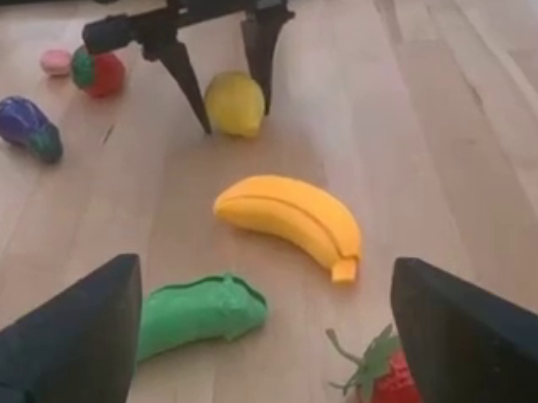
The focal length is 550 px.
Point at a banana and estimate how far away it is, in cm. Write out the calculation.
Pixel: (274, 205)
Edges: (236, 184), (360, 253)
Span in the image = sqrt((360 - 236)^2 + (253 - 184)^2) = 142 px
Real span ≈ 8.4 cm
Distance = focal length * real span / span in the image = 550 * 8.4 / 142 = 32.5 cm
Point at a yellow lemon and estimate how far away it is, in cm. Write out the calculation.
Pixel: (234, 93)
Edges: (234, 71), (234, 134)
Span in the image = 134 - 71 = 63 px
Real span ≈ 4.6 cm
Distance = focal length * real span / span in the image = 550 * 4.6 / 63 = 40.2 cm
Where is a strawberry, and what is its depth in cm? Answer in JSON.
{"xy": [383, 383], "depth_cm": 23.5}
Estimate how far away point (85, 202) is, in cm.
38.1
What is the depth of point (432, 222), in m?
0.333
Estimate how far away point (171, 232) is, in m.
0.350
